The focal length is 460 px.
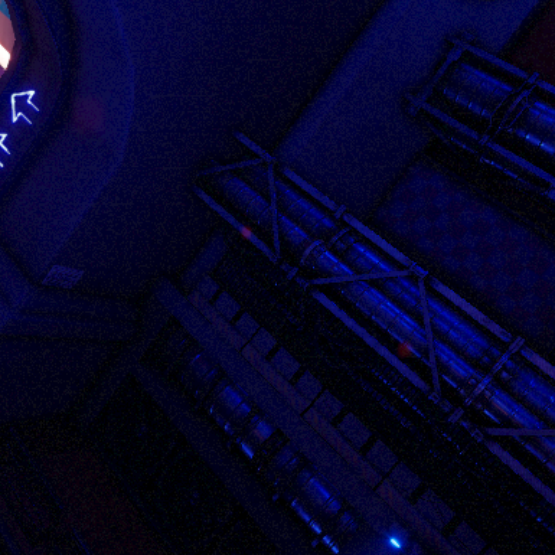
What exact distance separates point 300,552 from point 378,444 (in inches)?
136

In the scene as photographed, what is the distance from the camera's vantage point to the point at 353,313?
1219cm

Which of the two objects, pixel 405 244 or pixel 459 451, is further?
pixel 405 244

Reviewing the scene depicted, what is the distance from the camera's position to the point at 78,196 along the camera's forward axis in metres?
11.7

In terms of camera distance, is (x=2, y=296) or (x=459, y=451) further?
(x=2, y=296)

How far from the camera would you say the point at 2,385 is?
12.7 meters

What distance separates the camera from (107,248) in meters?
12.8

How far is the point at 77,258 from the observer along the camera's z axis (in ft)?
40.3

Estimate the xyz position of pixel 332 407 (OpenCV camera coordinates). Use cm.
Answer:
(149, 342, 1204)

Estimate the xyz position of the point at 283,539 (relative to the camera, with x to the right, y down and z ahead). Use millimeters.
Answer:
(194, 6803, 11912)

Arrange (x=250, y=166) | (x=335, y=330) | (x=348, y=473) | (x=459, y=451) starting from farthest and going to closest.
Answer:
(x=335, y=330)
(x=250, y=166)
(x=348, y=473)
(x=459, y=451)

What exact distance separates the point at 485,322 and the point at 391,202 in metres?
7.13

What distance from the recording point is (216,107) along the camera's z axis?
12.3m

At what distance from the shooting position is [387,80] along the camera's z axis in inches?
565

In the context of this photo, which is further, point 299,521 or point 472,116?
point 472,116

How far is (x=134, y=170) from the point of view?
1177 centimetres

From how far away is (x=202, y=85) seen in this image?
11546mm

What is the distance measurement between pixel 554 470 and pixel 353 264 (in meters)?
6.28

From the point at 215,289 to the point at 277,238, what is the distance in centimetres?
336

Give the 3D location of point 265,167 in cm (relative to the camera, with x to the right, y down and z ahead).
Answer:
(-29, -331, 1404)

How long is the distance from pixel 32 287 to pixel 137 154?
13.7 ft

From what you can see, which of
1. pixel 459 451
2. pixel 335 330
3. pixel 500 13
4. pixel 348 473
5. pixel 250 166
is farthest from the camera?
pixel 500 13

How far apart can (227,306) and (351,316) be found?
4029 mm
